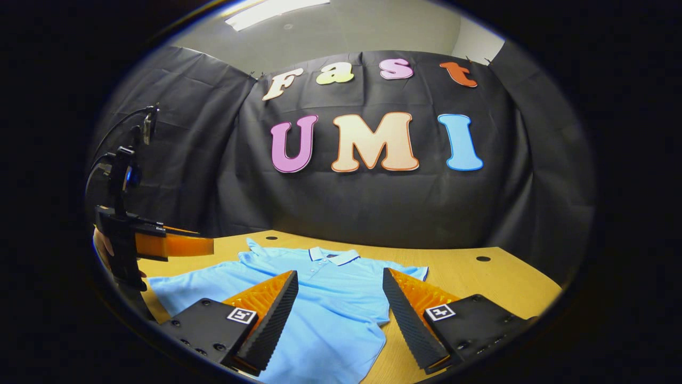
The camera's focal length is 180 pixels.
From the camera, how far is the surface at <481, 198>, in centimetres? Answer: 52.9 centimetres.
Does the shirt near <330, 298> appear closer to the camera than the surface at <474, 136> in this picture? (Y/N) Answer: Y.
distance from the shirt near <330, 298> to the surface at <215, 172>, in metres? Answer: 0.953 metres.
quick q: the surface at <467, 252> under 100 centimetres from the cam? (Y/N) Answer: Y.
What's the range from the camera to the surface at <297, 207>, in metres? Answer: 0.770 metres.
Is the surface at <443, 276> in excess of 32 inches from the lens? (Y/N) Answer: N.
